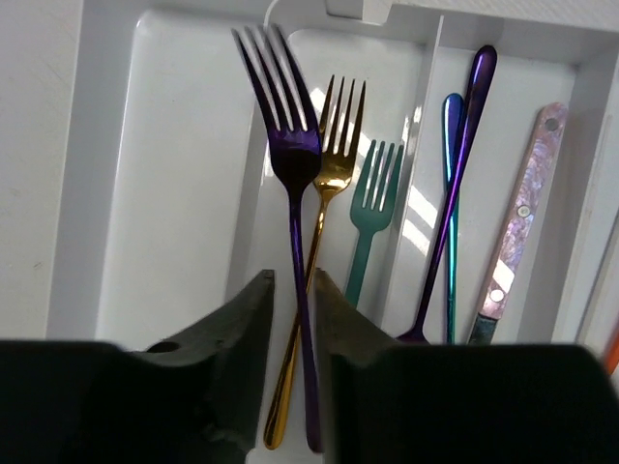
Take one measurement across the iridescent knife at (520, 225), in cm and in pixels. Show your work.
Real size ≈ 1.4 cm
Endpoints: (505, 220), (530, 228)
Apparent size = √((530 − 505)² + (228 − 220)²) = 26 px
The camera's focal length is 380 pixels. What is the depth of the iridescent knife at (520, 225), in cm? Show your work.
Distance = focal length × real size ÷ apparent size = 380 × 1.4 ÷ 26 = 20.5 cm
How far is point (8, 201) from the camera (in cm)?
24.1
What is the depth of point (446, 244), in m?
0.208
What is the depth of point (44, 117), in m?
0.234
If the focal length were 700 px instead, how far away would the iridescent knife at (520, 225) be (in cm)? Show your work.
Distance = focal length × real size ÷ apparent size = 700 × 1.4 ÷ 26 = 37.7 cm
